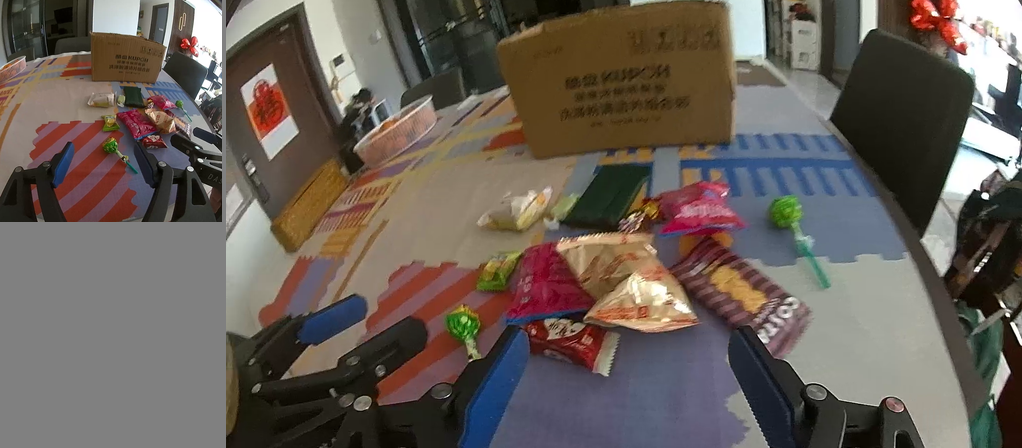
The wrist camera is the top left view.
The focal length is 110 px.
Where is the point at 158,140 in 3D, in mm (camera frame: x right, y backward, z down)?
(85, -170, 52)

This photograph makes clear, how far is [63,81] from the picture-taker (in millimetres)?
323

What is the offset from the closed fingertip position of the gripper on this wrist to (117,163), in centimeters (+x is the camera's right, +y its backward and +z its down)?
(2.0, -2.7, 4.4)

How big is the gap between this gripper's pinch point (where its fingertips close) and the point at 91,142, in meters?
0.059

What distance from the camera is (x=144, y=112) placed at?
0.247 m

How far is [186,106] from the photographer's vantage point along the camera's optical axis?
0.961 feet

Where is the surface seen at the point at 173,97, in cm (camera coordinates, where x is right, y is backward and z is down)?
(21.9, -31.7, -4.9)

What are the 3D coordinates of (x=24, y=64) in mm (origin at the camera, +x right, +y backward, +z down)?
(-520, -429, -299)

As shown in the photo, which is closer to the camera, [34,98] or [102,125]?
[102,125]

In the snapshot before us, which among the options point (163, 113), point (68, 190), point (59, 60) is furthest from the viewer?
point (59, 60)

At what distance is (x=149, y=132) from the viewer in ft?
0.603

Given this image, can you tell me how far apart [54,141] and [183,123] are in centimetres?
29.5

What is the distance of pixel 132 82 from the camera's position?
34.6cm

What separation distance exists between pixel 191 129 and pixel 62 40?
974mm

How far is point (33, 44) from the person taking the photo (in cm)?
108.9

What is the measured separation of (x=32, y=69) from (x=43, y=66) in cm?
8.0

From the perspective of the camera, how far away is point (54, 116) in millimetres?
212

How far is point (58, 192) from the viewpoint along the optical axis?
0.348 feet

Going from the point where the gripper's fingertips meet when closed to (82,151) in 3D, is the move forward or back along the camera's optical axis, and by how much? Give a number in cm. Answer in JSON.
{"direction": "forward", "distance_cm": 3.6}

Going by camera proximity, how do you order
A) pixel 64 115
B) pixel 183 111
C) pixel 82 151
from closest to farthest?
pixel 82 151
pixel 64 115
pixel 183 111

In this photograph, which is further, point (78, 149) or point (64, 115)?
point (64, 115)

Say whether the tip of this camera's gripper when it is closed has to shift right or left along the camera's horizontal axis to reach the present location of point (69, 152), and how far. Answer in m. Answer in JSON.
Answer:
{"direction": "left", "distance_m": 0.032}

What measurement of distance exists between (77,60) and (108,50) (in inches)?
12.02

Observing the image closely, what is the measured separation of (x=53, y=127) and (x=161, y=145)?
21.5cm

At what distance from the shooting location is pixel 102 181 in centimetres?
13.1

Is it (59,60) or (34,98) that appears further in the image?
(59,60)

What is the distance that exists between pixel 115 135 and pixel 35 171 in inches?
6.07
